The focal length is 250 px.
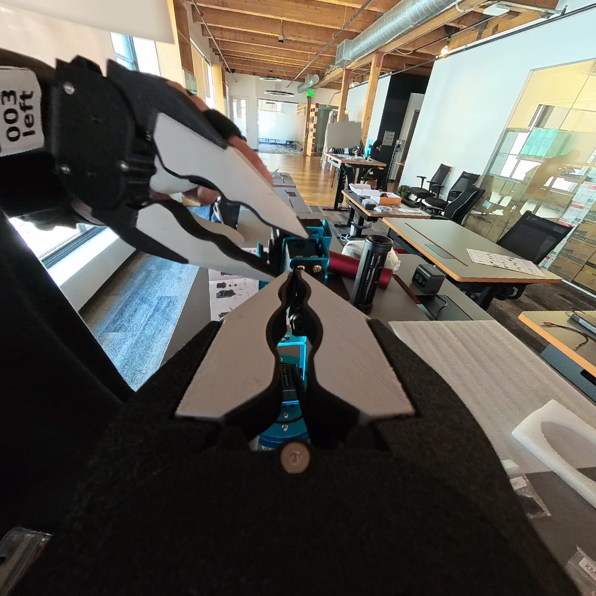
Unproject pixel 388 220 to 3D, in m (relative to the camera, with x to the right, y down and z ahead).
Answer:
(0.872, -0.749, 2.419)

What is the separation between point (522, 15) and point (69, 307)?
6.696m

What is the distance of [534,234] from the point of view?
6.799 ft

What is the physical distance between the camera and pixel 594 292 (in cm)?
310.7

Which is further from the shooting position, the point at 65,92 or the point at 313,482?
the point at 65,92

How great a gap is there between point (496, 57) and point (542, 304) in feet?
14.511

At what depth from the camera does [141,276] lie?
2609mm

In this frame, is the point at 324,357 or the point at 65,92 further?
the point at 65,92

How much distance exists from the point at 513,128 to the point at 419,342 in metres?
5.533

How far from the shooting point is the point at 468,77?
15.753 ft

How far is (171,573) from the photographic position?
3.8cm

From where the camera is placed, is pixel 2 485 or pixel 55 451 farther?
pixel 55 451

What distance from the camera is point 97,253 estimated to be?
2.266 meters

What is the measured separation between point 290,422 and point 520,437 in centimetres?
34.7

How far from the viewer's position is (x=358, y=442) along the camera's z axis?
0.057 m

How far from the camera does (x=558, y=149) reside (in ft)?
11.371

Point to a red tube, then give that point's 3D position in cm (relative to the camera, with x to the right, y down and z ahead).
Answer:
(348, 264), at (14.4, -9.5, 71.2)

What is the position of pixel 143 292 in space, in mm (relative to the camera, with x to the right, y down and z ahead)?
(-1466, -49, 2368)

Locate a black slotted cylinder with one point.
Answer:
(371,274)

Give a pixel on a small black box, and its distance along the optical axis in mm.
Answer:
(427, 277), 679 mm
